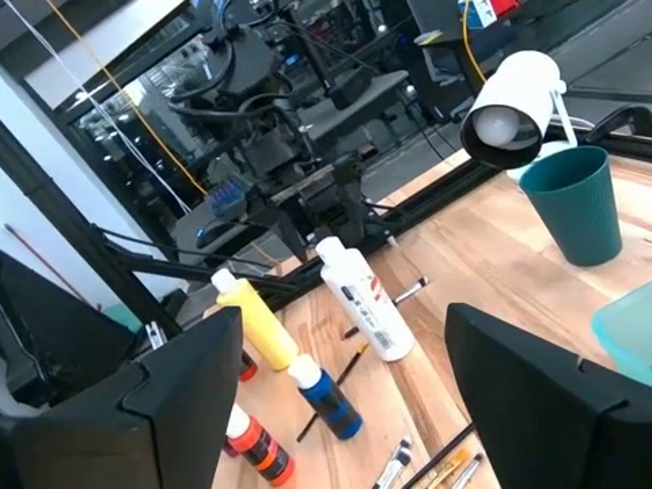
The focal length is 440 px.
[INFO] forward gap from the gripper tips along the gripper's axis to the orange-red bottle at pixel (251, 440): 24.0 centimeters
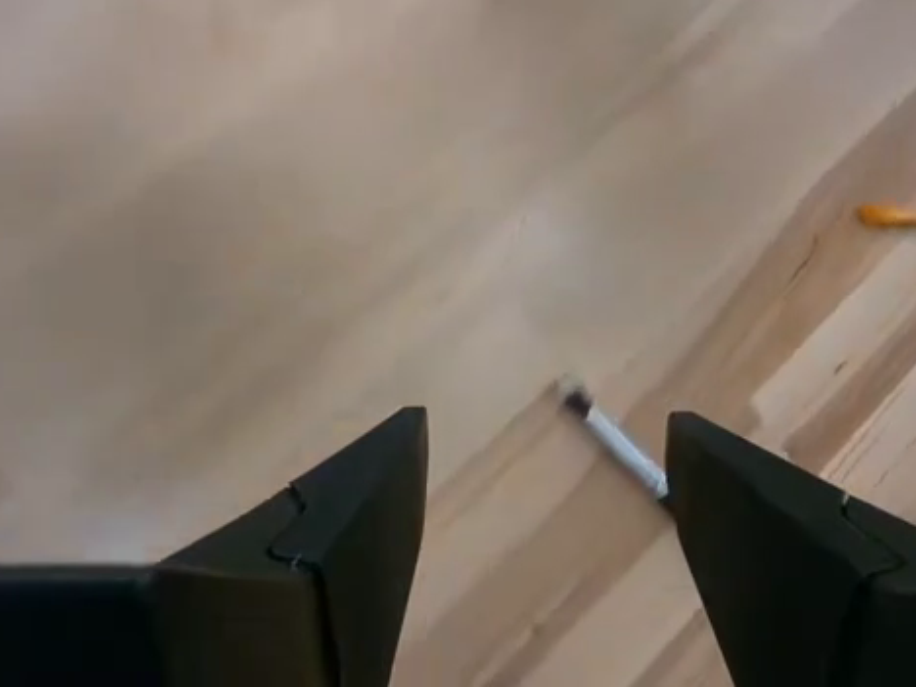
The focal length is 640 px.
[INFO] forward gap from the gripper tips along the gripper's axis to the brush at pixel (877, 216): 15.7 centimeters
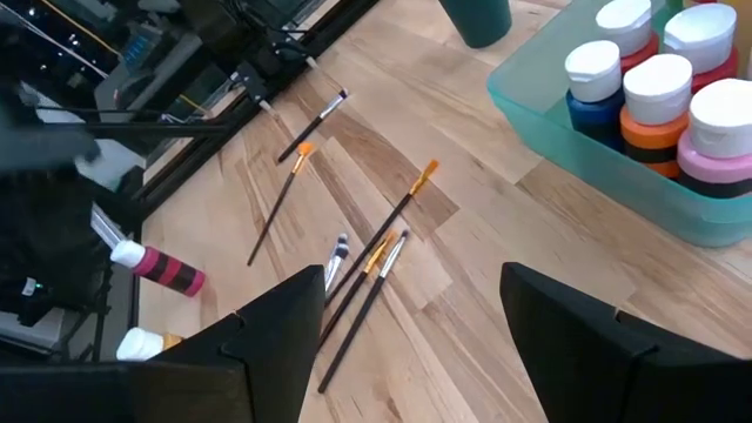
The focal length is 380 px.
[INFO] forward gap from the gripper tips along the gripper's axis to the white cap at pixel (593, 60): 12.2 centimeters
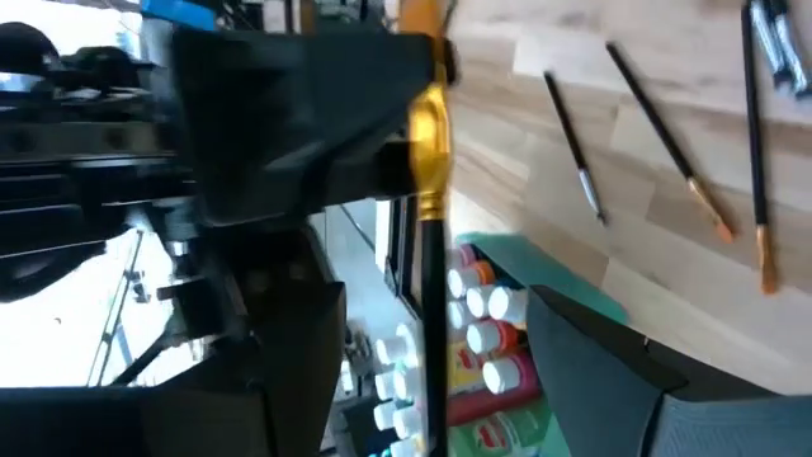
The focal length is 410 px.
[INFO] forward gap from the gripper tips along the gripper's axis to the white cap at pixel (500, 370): 20.1 centimeters
